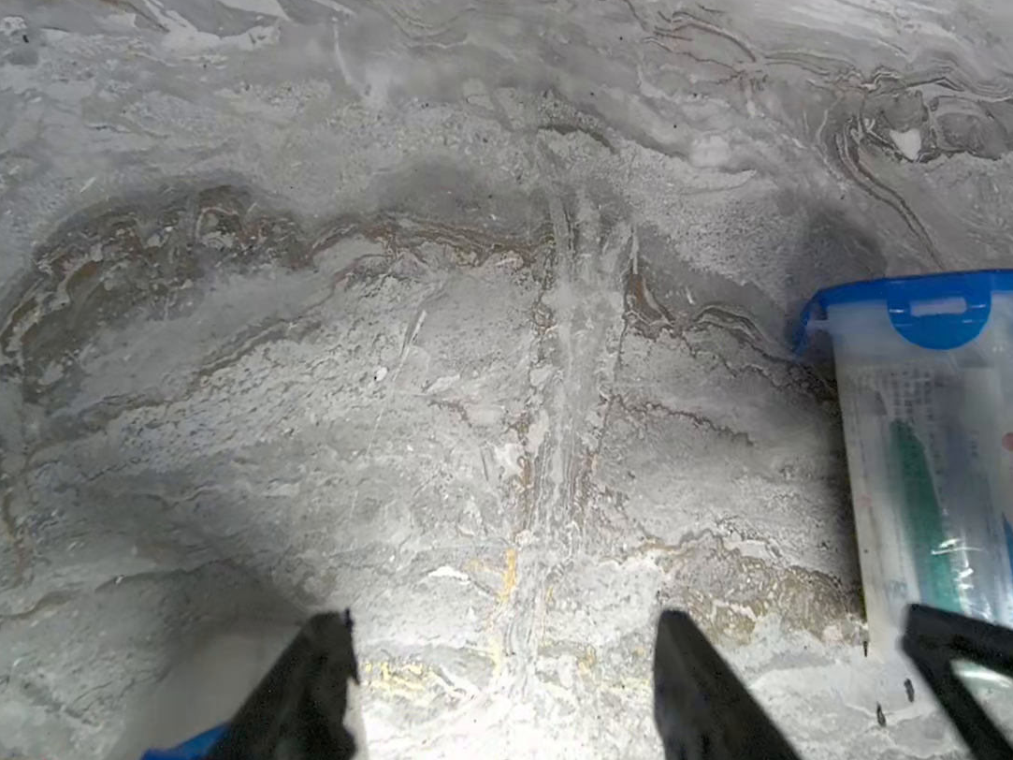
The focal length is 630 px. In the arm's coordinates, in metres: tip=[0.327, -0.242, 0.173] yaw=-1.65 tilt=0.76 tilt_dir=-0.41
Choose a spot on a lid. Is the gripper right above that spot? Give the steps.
Lid: pixel (936, 305)
Spot straight below the gripper: (383, 535)
Error right in the image ≈ 0.209 m
Error up in the image ≈ 0.083 m
Image right, in the arm's axes = (cos(yaw), sin(yaw)) = (cos(-1.65), sin(-1.65)) = (-0.079, -0.997)
Image up, in the arm's axes = (-sin(yaw), cos(yaw)) = (0.997, -0.079)
Move = error right * image right + error up * image up = 0.209 * (-0.079, -0.997) + 0.083 * (0.997, -0.079) = (0.066, -0.215) m
Goal = tip + move = (0.327, -0.242) + (0.066, -0.215) = (0.393, -0.457) m
Length of the move = sqrt(0.066^2 + (-0.215)^2) = 0.225 m
Lined up (within 0.02 m)? 0.225 >= 0.02, so no
